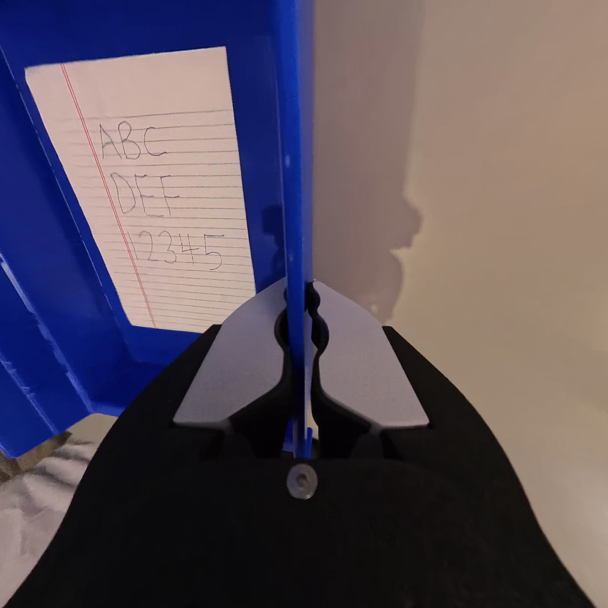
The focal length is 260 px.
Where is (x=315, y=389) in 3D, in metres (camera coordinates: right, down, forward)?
(0.003, 0.024, 0.071)

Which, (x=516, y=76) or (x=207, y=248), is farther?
(x=207, y=248)

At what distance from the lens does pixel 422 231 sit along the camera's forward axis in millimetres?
153

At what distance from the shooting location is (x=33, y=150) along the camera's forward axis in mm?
161

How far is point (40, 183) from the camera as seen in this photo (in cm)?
16.7

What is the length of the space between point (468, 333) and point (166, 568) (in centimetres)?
19.4

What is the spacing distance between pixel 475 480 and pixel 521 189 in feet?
0.485

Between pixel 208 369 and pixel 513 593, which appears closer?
pixel 513 593

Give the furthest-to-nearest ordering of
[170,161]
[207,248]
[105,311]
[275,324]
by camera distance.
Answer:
1. [105,311]
2. [207,248]
3. [170,161]
4. [275,324]

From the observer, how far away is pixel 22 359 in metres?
0.173

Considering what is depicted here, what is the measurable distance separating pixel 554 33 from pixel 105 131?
0.227 metres

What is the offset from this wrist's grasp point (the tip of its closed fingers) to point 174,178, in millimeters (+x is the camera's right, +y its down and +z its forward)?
(-80, -68, 16)

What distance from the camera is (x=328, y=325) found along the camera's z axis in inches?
3.70

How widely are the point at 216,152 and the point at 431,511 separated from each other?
0.579ft

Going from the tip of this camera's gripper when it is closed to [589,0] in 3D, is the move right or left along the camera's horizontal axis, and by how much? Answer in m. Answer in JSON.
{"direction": "right", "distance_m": 0.114}

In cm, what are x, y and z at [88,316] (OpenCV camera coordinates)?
(-17.5, 1.0, 20.7)

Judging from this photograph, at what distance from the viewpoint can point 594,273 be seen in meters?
0.142

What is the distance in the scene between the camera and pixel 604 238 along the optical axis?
134mm

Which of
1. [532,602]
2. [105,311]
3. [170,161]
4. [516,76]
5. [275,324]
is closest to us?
[532,602]

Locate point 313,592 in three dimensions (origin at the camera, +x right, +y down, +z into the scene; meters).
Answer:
(0.001, 0.042, 0.037)

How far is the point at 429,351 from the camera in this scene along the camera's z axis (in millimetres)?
189

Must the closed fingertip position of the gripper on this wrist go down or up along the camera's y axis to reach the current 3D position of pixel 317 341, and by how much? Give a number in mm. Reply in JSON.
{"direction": "down", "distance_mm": 26}

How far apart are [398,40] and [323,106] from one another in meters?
0.041

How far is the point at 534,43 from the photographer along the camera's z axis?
0.359 ft

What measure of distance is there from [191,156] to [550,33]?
0.178m

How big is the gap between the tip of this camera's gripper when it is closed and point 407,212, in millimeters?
76

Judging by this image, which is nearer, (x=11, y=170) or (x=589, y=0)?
(x=589, y=0)
